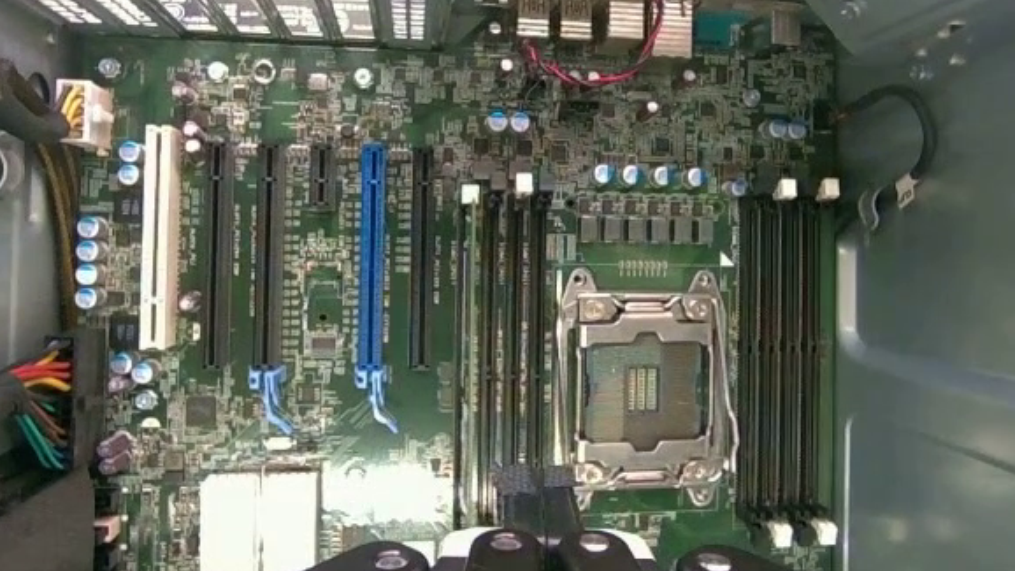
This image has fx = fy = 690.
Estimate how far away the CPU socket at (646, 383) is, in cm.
29.4
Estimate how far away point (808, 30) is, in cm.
31.5
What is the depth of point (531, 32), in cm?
28.2
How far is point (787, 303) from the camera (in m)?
0.305
